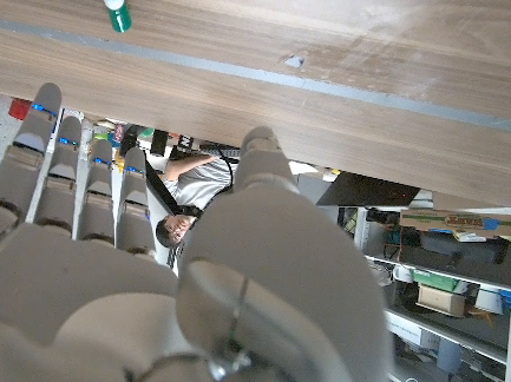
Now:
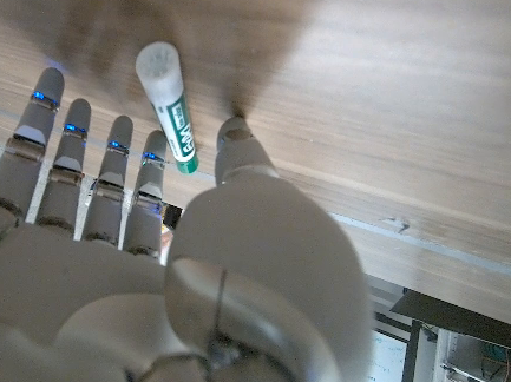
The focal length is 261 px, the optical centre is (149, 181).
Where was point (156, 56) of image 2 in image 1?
out of view
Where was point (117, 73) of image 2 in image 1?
out of view
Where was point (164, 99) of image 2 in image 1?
out of view
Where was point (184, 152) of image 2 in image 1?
out of view
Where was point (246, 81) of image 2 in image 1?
out of view
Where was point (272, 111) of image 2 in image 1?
out of view
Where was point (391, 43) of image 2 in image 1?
out of view
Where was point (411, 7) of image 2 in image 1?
out of view
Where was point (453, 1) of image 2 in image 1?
out of view
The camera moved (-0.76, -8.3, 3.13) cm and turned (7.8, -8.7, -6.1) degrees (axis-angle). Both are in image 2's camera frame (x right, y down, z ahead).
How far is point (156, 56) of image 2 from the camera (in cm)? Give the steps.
In image 1: out of view, so can't triangulate
Depth by eye ≈ 11.1 cm
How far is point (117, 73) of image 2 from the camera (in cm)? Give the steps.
In image 1: out of view, so can't triangulate
Depth by eye ≈ 14.8 cm
